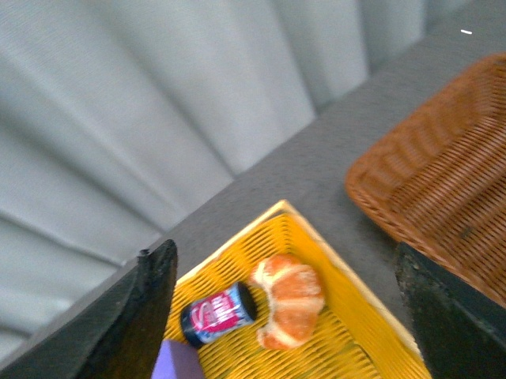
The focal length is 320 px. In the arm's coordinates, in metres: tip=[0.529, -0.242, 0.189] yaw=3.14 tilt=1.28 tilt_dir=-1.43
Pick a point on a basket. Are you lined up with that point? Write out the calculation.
Basket: pixel (359, 341)
Where the gripper would land, going straight down: below the picture
Gap right in the picture ≈ -0.017 m
Gap up in the picture ≈ 0.043 m
Picture right, in the arm's axes = (cos(yaw), sin(yaw)) = (cos(3.14), sin(3.14)) = (-1.000, 0.002)
Picture up, in the arm's axes = (-sin(yaw), cos(yaw)) = (-0.002, -1.000)
Move = gap right · picture right + gap up · picture up = -0.017 · (-1.000, 0.002) + 0.043 · (-0.002, -1.000) = (0.017, -0.043) m
Goal = tip + move = (0.529, -0.242) + (0.017, -0.043) = (0.546, -0.285) m
Distance to move = √(0.017² + (-0.043)²) = 0.046 m
Lined up (within 0.02 m)? 0.046 ≥ 0.02, so no
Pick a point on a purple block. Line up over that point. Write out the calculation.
Purple block: pixel (178, 362)
Where the gripper would land, going straight down: below the picture
Gap right in the picture ≈ -0.191 m
Gap up in the picture ≈ 0.029 m
Picture right, in the arm's axes = (cos(yaw), sin(yaw)) = (cos(3.14), sin(3.14)) = (-1.000, 0.002)
Picture up, in the arm's axes = (-sin(yaw), cos(yaw)) = (-0.002, -1.000)
Move = gap right · picture right + gap up · picture up = -0.191 · (-1.000, 0.002) + 0.029 · (-0.002, -1.000) = (0.191, -0.029) m
Goal = tip + move = (0.529, -0.242) + (0.191, -0.029) = (0.720, -0.271) m
Distance to move = √(0.191² + (-0.029)²) = 0.193 m
Already lined up (within 0.02 m)? 0.193 ≥ 0.02, so no
